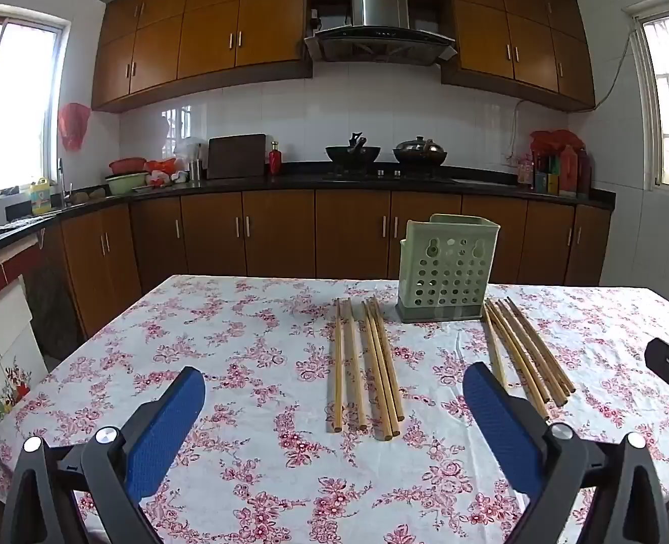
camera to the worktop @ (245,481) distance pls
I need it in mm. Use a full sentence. Looking through the camera, the worktop @ (245,481) is about 186 millimeters away.
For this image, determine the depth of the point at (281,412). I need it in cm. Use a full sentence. In camera coordinates, the point at (281,412) has a depth of 26.1 centimeters.
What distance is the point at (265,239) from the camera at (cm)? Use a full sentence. The point at (265,239) lies at roughly 160.6 centimeters from the camera.
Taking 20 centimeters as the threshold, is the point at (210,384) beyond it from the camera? yes
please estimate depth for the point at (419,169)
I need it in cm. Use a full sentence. The range from the camera to the point at (419,169) is 169.5 centimeters.
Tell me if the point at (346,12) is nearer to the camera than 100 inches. yes
